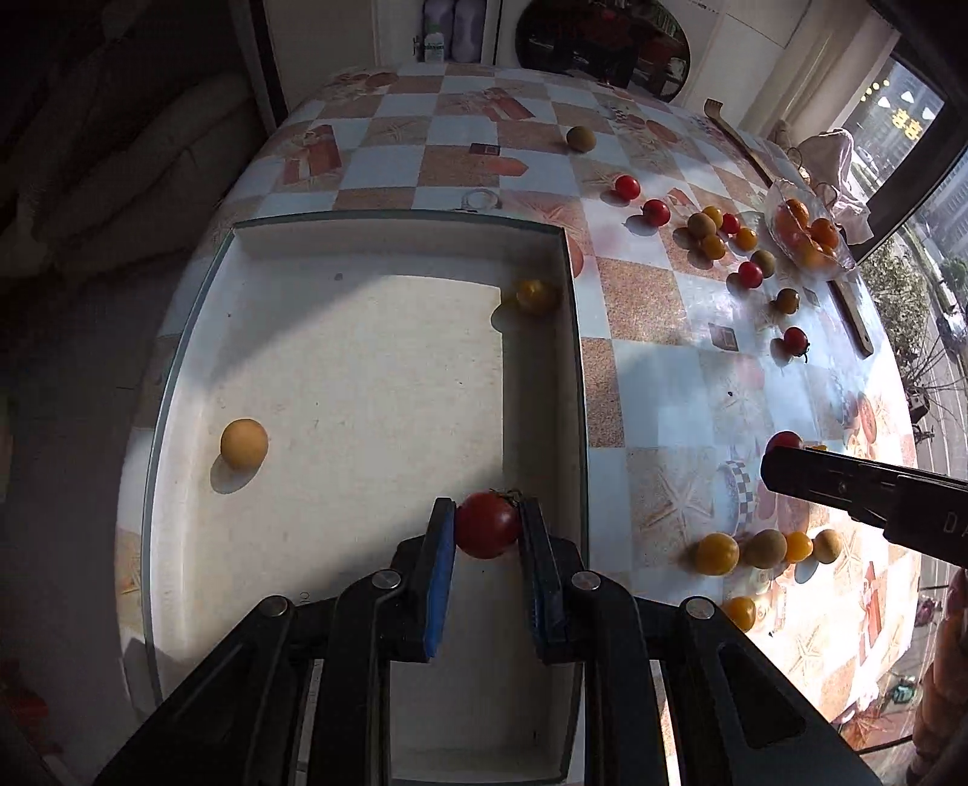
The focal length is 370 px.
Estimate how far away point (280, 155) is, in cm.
24.5
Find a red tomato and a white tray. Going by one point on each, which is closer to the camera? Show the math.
Red tomato: pixel (489, 522), depth ≈ 11.1 cm
White tray: pixel (364, 337), depth ≈ 19.4 cm
Depths: 11.1 < 19.4
Closer to the camera: red tomato
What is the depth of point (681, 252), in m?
0.246
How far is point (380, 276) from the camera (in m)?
0.208
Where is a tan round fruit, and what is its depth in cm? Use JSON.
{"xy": [243, 446], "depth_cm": 14.7}
